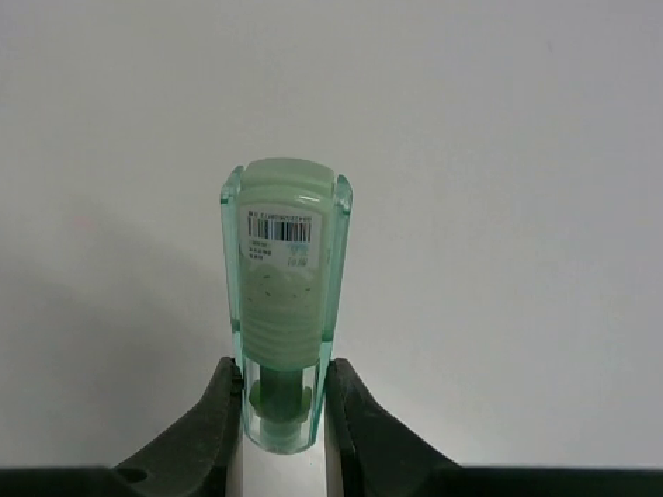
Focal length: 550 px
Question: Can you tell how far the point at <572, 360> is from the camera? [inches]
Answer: 11.8 in

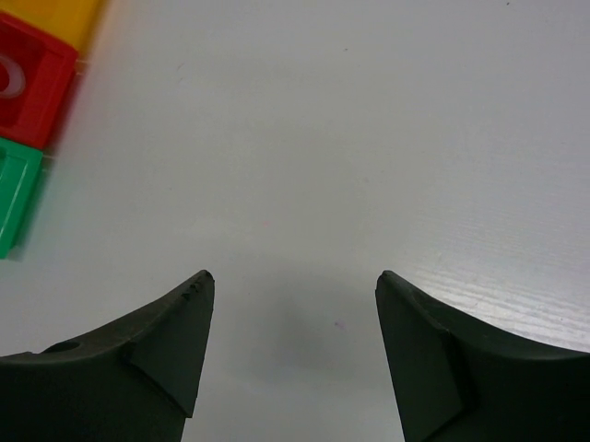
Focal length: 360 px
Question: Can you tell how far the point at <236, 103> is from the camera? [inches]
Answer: 14.0 in

